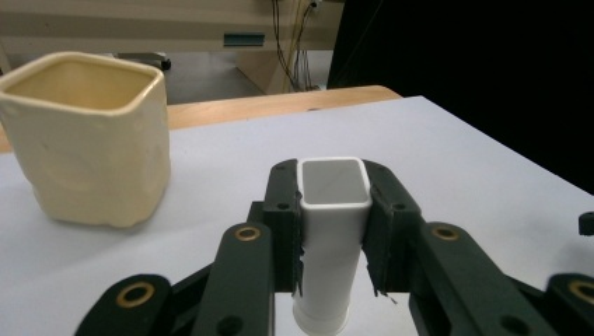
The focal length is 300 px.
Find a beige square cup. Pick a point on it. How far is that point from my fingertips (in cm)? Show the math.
Where the fingertips would meet: pixel (325, 185), depth ≈ 11.2 cm
Beige square cup: pixel (83, 101), depth ≈ 24.5 cm
Ahead = object depth - fingertip depth = 24.5 - 11.2 = 13.3 cm
Right of the fingertips ≈ -18.4 cm
Down from the fingertips ≈ -6.0 cm
Straight-line distance = sqrt(ahead^2 + right^2 + down^2) = sqrt(13.3^2 + (-18.4)^2 + (-6.0)^2) = 23.5 cm
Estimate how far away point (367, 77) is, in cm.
156.5
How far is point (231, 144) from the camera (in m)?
0.364
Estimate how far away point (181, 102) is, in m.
1.619
